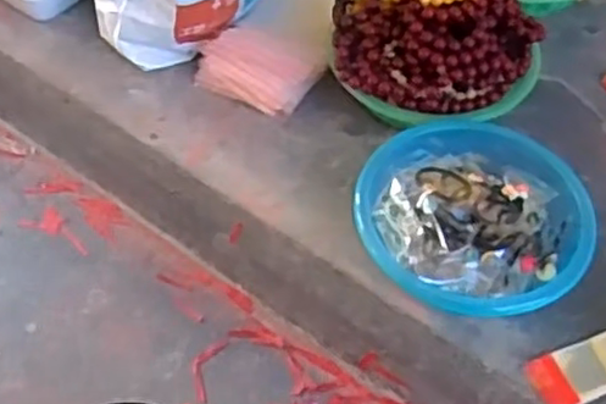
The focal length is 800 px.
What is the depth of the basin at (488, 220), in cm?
81.8
